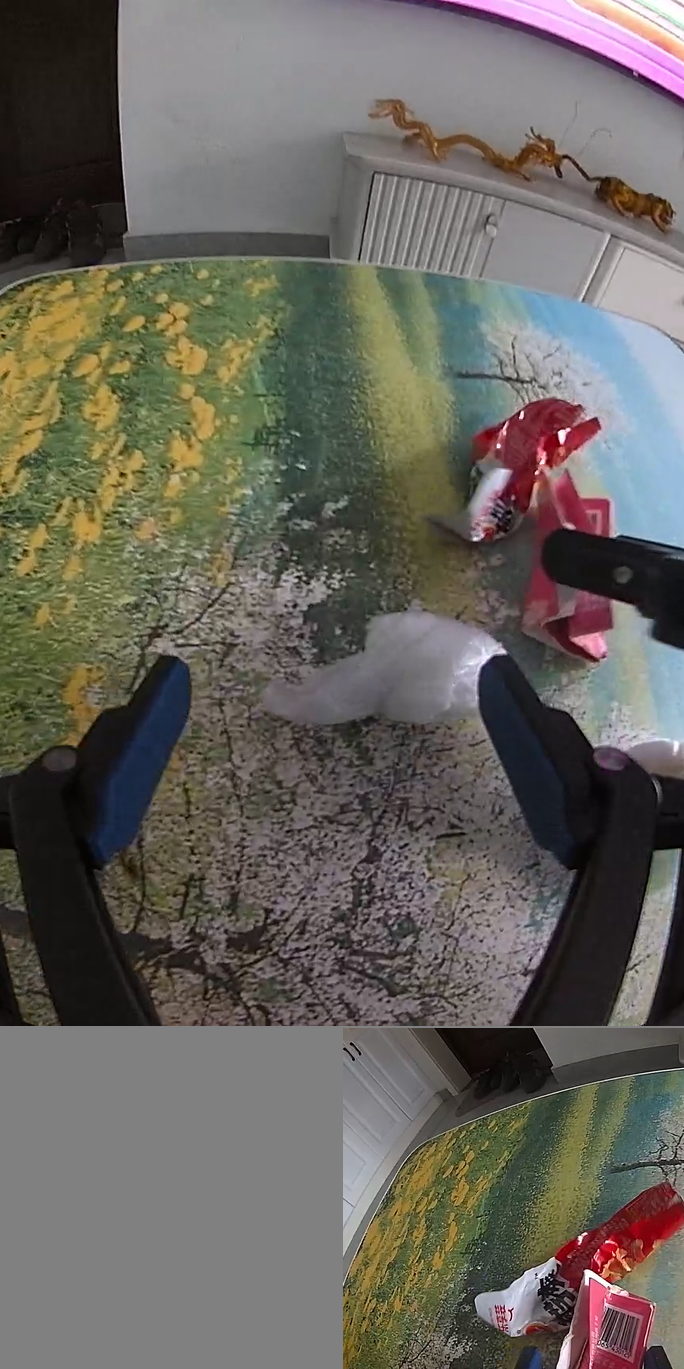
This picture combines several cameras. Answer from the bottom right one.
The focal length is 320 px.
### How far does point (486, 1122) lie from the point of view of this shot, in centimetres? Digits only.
35.7

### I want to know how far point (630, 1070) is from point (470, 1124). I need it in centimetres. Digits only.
105.8

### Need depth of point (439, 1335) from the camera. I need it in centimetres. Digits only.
19.5

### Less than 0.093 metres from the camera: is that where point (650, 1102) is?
no

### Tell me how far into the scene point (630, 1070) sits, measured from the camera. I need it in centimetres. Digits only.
118.8

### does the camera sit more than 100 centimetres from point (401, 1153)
yes

